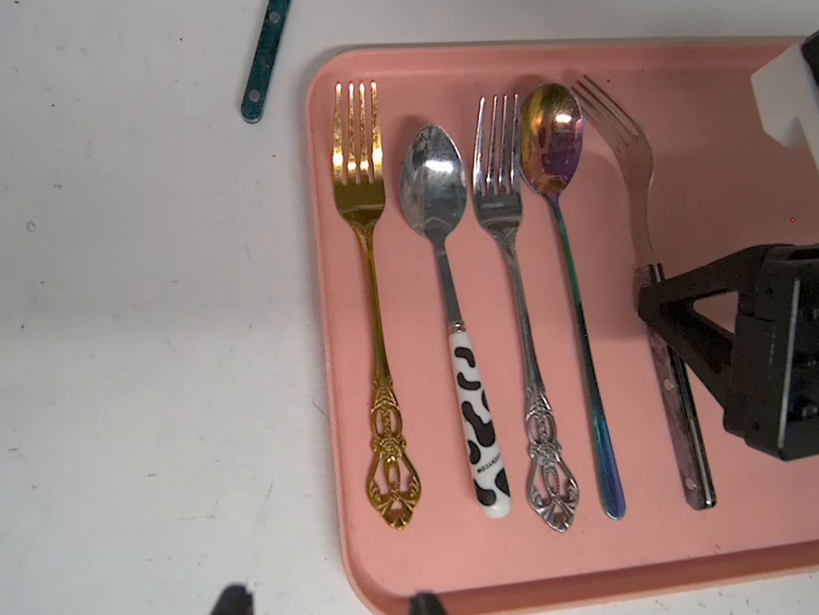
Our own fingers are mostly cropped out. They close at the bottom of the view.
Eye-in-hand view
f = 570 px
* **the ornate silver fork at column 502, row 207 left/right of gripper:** Right.
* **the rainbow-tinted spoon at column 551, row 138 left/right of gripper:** Right.
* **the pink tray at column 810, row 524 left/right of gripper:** Right.
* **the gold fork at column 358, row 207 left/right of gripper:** Right.
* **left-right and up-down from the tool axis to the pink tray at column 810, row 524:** 24 centimeters right, 14 centimeters down.
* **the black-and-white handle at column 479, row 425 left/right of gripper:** Right.
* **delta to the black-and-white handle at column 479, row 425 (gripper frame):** 7 centimeters right, 9 centimeters down, 15 centimeters forward.
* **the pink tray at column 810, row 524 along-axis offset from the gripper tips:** 15 centimeters.
